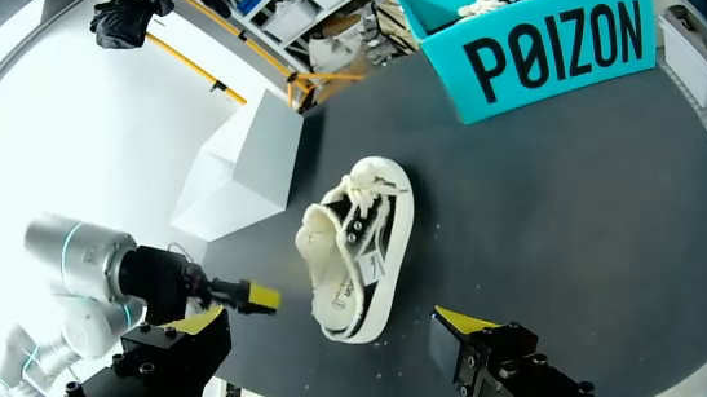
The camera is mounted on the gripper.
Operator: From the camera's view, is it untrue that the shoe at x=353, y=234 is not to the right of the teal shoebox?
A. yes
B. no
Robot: B
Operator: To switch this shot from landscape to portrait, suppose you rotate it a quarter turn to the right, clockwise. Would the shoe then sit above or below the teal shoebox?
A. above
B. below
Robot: A
